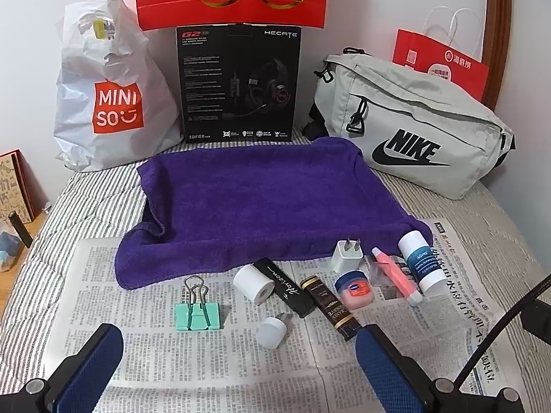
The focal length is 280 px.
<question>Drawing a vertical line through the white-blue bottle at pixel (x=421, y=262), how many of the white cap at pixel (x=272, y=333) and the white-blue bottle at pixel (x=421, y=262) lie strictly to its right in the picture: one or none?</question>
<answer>None.</answer>
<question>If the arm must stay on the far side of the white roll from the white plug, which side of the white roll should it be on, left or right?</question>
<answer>Left.</answer>
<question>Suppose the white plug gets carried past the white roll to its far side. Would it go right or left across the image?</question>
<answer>Left.</answer>
